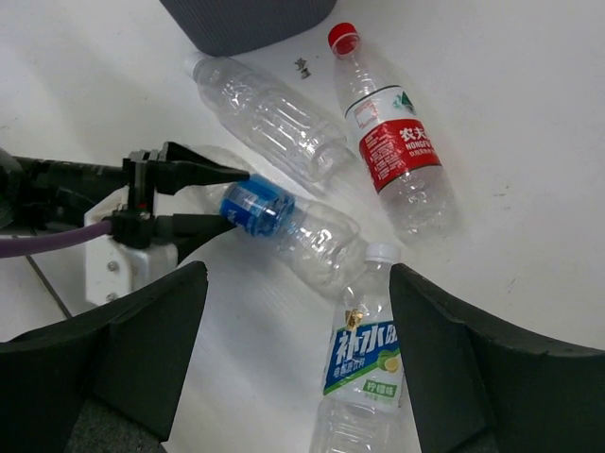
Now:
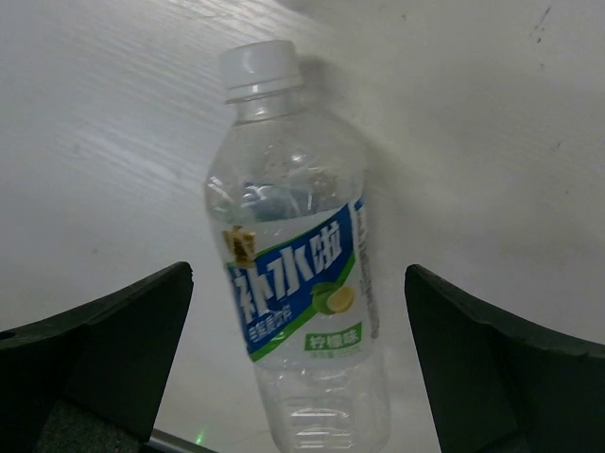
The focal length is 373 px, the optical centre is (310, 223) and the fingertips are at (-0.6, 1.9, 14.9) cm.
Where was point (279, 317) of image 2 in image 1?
[356, 364]
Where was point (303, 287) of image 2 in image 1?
[376, 350]
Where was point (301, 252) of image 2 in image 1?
[381, 330]
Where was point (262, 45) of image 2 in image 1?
[388, 245]
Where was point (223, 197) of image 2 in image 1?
[351, 295]
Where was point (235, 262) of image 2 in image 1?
[346, 327]
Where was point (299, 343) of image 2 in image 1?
[361, 383]
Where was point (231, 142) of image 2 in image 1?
[360, 276]
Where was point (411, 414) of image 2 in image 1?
out of view
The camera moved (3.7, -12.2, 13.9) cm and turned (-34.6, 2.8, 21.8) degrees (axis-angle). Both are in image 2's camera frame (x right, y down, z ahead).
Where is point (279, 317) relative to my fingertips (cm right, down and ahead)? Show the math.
In image 1: (356, 364)
Lens distortion: small
Without the rotation = (356, 364) rotated by (34.6, -2.8, -21.8) degrees = (341, 113)
Shift in y = 113 - 317 = -204 px
Pixels from centre = 113 - 223 = -110 px
Depth = (focal length * move down - pixels from centre * move ahead) / shift = (373 * (-12.2) - (-110) * 13.9) / (-204) = (-4550.6 - (-1529)) / (-204) = -3021.6 / (-204) = 14.8 cm
Right of the camera = (x - centre x) * depth / focal length = (279 - 310) * 14.8 / 373 = -1.2 cm
Down from the camera = (y - centre y) * depth / focal length = (317 - 223) * 14.8 / 373 = 3.7 cm
From the fingertips = (right, down, depth) - fingertips = (-1.2, 3.7, 14.8) - (-0.6, 1.9, 14.9) = (-0.6, 1.8, -0.1) cm
Between the fingers? maybe
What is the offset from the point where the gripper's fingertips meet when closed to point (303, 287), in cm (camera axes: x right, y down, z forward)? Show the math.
In image 1: (376, 350)
Lens distortion: small
Without the rotation = (376, 350) rotated by (34.6, -2.8, -21.8) degrees = (356, 92)
Shift in y = 92 - 287 = -195 px
Pixels from centre = 92 - 223 = -131 px
Depth = (focal length * move down - pixels from centre * move ahead) / shift = (373 * (-12.2) - (-131) * 13.9) / (-195) = (-4550.6 - (-1820.9)) / (-195) = -2729.7 / (-195) = 14.0 cm
Right of the camera = (x - centre x) * depth / focal length = (303 - 310) * 14.0 / 373 = -0.3 cm
Down from the camera = (y - centre y) * depth / focal length = (287 - 223) * 14.0 / 373 = 2.4 cm
From the fingertips = (right, down, depth) - fingertips = (-0.3, 2.4, 14.0) - (-0.6, 1.9, 14.9) = (0.3, 0.5, -0.9) cm
Between the fingers? yes
